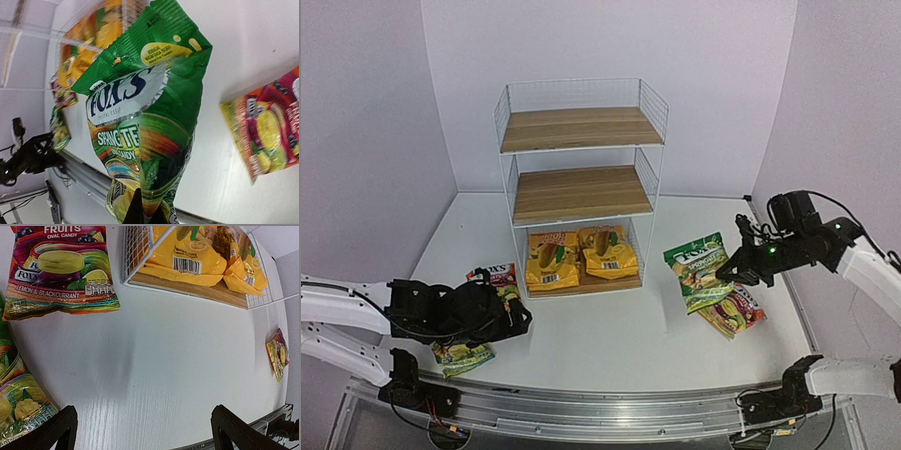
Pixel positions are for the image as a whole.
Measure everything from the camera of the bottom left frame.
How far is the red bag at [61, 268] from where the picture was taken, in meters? Roughly 0.142 m.
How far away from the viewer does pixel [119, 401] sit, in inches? The camera is 7.3 in from pixel [119, 401].
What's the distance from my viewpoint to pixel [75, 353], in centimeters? That's 17.0 cm.
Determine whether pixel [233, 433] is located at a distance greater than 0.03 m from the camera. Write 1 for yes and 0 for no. 1
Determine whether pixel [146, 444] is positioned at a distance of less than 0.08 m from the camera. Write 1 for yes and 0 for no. 0
